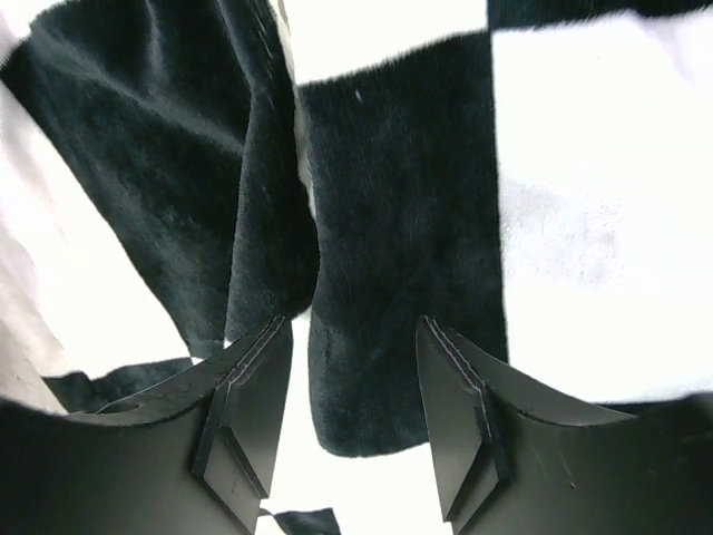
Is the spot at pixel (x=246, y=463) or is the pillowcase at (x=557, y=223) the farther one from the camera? the pillowcase at (x=557, y=223)
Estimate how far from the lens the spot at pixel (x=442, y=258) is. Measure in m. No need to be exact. 0.16 metres
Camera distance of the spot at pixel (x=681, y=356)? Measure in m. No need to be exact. 0.17 metres
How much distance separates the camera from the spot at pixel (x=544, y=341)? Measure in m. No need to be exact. 0.18 metres
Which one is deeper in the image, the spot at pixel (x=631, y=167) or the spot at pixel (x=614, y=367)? the spot at pixel (x=614, y=367)
